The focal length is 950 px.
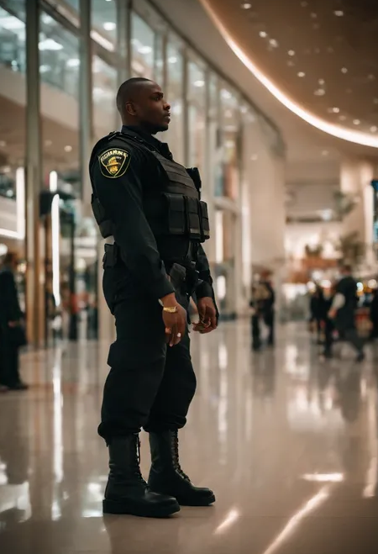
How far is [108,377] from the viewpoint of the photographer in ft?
10.6

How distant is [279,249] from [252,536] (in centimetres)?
3059

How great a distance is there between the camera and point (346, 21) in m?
6.79

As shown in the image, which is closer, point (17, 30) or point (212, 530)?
point (212, 530)

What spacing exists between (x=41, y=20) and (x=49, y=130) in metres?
1.96

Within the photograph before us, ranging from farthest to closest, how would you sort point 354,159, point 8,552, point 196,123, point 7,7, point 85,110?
point 196,123 → point 85,110 → point 7,7 → point 354,159 → point 8,552

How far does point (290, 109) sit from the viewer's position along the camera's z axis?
823 cm

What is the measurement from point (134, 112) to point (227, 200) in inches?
1148

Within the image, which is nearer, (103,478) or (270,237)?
(103,478)

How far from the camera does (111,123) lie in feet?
63.0

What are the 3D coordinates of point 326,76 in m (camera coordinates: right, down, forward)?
(1.10, -1.60, 7.55)

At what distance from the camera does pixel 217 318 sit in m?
3.59

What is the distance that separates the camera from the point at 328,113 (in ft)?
25.7

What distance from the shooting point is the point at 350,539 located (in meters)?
2.93

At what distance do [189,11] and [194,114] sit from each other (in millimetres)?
7208

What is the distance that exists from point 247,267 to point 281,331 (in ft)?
33.3

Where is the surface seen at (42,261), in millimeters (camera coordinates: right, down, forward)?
(-2657, -289, 17155)

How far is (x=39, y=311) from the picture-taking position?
54.8 ft

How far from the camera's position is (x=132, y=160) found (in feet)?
10.4

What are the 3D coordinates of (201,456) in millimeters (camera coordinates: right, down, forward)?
(60, 891, 4696)

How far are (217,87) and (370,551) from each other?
25.8 metres

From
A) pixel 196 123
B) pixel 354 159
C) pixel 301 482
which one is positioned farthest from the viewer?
pixel 196 123

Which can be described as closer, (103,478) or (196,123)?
(103,478)
